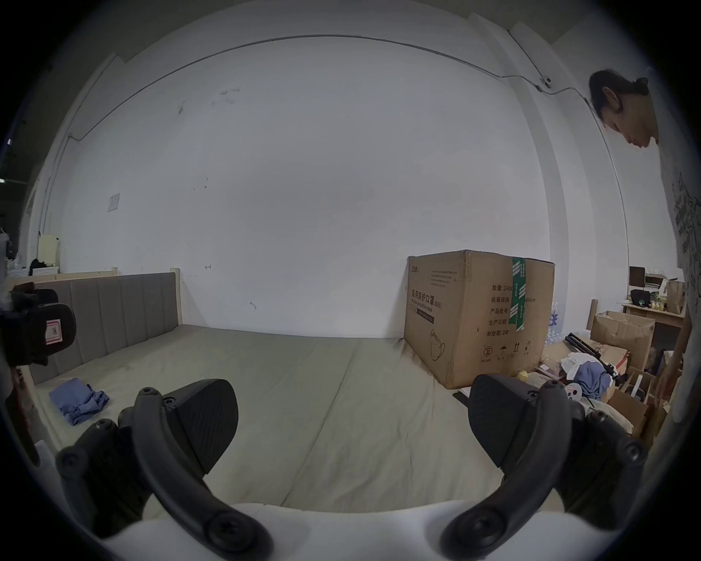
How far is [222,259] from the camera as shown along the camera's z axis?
114.2 centimetres

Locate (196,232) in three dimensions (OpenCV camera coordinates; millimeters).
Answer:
(-1023, -323, 1116)

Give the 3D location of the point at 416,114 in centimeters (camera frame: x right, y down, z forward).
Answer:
(48.7, -121.8, 114.8)

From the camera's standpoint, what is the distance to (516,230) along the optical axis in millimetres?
1241

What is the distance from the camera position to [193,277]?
3.716 feet

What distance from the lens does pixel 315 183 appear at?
3.770 feet

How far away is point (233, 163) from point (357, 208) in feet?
2.962

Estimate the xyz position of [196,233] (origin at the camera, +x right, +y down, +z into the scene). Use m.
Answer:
(-1.026, -0.313, 1.117)

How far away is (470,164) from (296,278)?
4.720ft

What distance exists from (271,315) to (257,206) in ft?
2.188

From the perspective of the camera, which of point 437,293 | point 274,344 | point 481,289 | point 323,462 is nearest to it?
point 323,462

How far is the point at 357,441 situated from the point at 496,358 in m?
0.593

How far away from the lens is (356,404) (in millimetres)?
559

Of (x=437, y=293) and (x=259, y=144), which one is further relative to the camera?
(x=259, y=144)

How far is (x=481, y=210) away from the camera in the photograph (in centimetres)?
121.2

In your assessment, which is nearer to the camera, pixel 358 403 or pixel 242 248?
pixel 358 403

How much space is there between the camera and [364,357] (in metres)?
0.922

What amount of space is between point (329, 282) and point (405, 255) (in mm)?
478

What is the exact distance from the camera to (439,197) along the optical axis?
1.192 metres

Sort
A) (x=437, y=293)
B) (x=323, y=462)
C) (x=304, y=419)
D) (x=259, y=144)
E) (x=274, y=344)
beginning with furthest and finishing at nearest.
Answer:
(x=259, y=144) → (x=274, y=344) → (x=437, y=293) → (x=304, y=419) → (x=323, y=462)

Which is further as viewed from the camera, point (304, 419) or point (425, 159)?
point (425, 159)

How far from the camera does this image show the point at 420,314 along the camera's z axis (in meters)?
0.984

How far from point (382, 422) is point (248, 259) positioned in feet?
3.614
